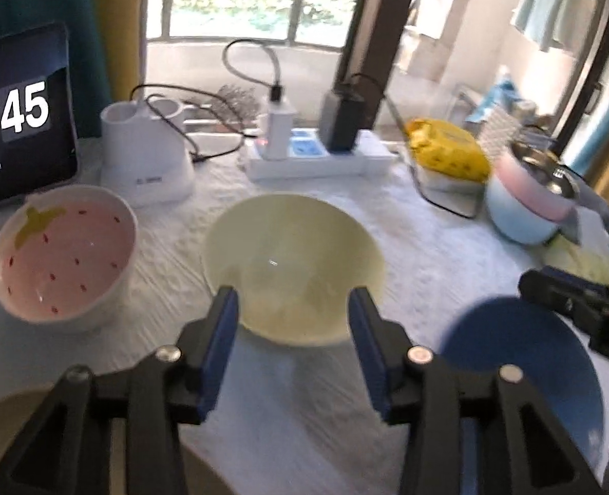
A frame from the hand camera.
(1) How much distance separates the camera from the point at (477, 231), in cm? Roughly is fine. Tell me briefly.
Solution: Roughly 35 centimetres from the viewpoint.
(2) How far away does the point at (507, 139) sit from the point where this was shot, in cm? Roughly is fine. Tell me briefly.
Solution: About 39 centimetres.
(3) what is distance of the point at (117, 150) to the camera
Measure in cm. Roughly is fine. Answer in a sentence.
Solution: The point at (117, 150) sits about 26 centimetres away.
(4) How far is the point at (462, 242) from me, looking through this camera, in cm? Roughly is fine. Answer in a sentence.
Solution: I'd say 33 centimetres.
